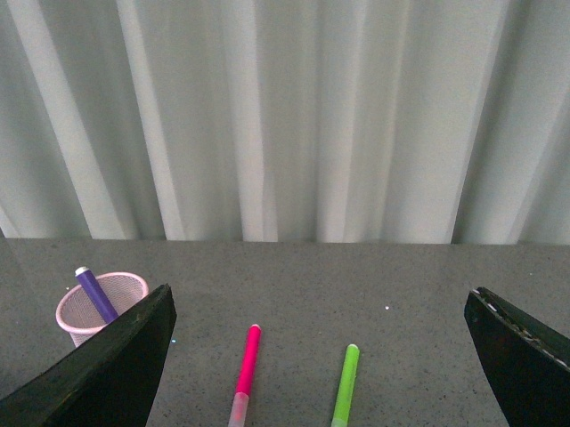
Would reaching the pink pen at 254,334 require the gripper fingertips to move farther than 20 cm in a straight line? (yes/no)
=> yes
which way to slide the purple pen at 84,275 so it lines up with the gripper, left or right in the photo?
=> right
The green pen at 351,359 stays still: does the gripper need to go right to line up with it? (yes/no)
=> yes
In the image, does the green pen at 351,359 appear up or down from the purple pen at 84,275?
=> down
